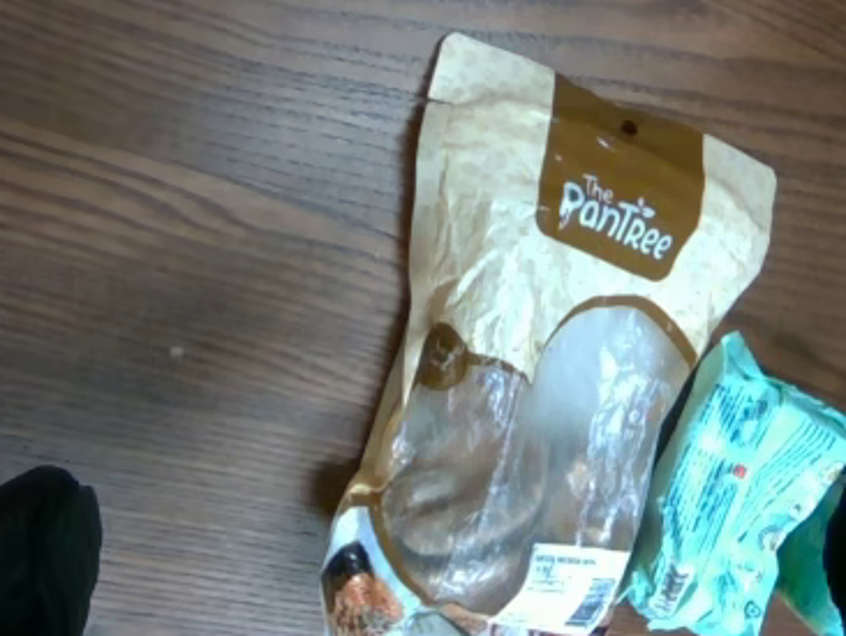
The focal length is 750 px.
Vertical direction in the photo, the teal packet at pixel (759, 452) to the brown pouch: up.
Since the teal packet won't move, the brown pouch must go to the right in the image to meet it.
